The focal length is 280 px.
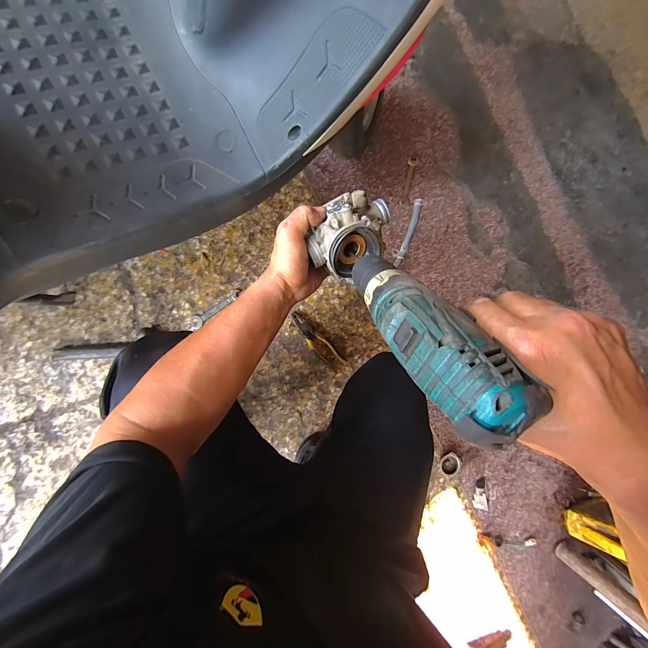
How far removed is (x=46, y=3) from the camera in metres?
0.351

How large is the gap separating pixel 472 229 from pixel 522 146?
329 mm

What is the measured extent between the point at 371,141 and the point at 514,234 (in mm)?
525

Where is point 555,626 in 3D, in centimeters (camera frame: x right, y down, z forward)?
(69.7, 91.1, 83.6)

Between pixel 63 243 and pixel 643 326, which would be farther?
pixel 643 326

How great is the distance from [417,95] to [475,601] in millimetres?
1477

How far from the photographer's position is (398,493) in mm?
420

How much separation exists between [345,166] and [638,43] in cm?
123.2

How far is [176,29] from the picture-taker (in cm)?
37.7

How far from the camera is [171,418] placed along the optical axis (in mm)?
253

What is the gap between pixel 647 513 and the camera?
0.485 feet

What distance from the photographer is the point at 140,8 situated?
1.246 feet

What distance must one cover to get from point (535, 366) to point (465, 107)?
101.0 cm

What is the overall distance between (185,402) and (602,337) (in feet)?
1.040

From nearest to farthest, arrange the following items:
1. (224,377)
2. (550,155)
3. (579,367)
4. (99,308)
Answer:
(579,367)
(224,377)
(99,308)
(550,155)

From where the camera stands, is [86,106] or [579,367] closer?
[579,367]

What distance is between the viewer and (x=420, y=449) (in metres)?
0.469

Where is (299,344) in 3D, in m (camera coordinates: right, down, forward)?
(-0.064, 0.055, 0.732)

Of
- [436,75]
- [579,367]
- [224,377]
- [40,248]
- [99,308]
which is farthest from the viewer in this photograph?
[436,75]

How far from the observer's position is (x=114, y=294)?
64.7 centimetres

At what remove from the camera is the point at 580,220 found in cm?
92.0

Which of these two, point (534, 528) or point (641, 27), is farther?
point (641, 27)

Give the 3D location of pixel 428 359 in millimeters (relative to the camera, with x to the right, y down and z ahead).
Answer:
(62, 21, 165)
